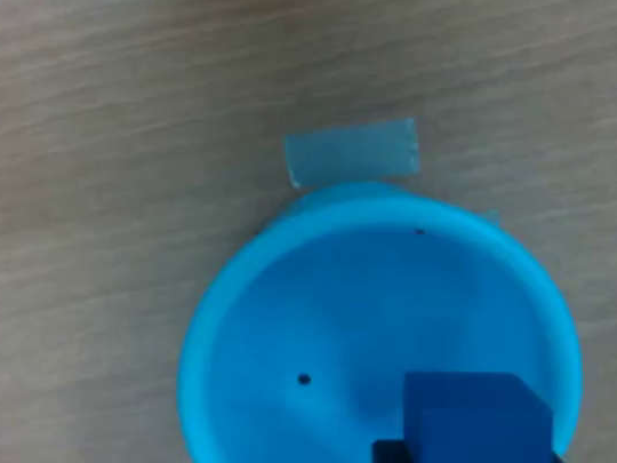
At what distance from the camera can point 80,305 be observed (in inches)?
9.71

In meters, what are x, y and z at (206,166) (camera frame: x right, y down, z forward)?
(-0.034, -0.022, 0.235)

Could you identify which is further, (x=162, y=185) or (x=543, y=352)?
(x=162, y=185)

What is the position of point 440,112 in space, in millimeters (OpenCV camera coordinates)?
(43, -39, 230)

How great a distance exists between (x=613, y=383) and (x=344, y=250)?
11.2cm

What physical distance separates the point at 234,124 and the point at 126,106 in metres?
0.04

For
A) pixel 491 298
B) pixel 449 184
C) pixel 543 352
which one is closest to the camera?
pixel 543 352

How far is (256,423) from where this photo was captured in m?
0.21

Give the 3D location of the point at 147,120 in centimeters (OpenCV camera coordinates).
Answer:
(-5.2, -3.6, 23.1)

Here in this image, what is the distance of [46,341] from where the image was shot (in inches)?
9.84

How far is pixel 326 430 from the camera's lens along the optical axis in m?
0.24

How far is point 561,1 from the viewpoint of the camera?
222mm

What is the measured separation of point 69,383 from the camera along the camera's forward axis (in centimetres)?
25.4

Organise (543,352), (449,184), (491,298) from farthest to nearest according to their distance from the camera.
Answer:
(449,184)
(491,298)
(543,352)

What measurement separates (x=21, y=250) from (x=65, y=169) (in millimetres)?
33

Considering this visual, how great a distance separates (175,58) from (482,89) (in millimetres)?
100

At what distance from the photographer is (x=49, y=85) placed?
0.23 meters

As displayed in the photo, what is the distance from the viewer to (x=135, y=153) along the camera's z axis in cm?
23.4

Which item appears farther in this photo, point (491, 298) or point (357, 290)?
point (357, 290)

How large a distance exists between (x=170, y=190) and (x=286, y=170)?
3.9cm

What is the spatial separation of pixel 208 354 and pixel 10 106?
117mm

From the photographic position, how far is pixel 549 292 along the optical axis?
0.545 feet

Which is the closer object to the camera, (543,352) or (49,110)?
(543,352)
